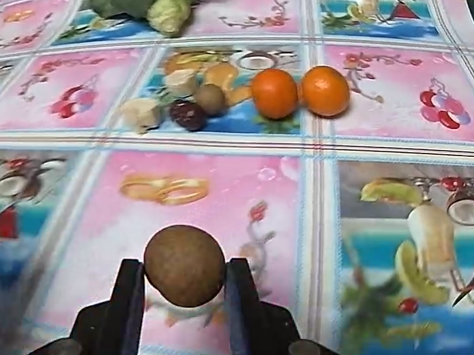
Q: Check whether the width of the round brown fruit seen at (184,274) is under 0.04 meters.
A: yes
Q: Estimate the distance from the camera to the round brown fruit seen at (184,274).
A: Its depth is about 0.110 meters.
